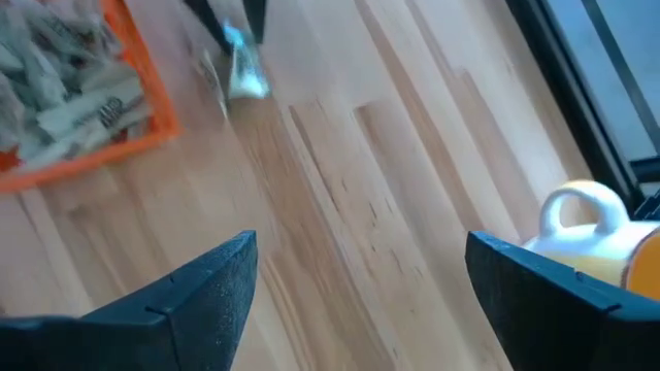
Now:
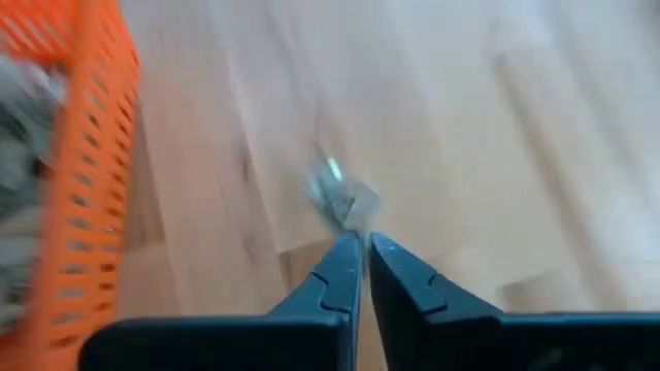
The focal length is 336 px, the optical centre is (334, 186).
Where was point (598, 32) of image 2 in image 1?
out of view
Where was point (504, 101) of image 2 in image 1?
[350, 0]
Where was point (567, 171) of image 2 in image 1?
[391, 40]
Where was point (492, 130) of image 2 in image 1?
[343, 19]
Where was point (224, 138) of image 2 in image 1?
[173, 39]
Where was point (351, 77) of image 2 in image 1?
out of view
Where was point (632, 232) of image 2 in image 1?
[429, 72]
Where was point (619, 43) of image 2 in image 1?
out of view
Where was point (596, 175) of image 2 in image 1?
[408, 41]
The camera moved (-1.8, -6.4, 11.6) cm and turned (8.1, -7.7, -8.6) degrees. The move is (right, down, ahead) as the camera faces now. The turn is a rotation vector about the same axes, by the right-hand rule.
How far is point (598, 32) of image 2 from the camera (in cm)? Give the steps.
In image 1: out of view, so can't triangulate
Depth by eye ≈ 19.0 cm
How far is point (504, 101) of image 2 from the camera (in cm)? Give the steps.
In image 1: (350, 0)
Lens distortion: small
Without the rotation = (350, 0) rotated by (-8.1, 7.7, 8.6) degrees = (416, 62)
Parallax in x = 416 - 504 = -88 px
Pixels from centre = 416 - 334 = 82 px
Depth = (focal length * move right - pixels from centre * move ahead) / parallax = (336 * (-1.8) - 82 * 11.6) / (-88) = (-604.8 - 951.2) / (-88) = -1556 / (-88) = 17.7 cm
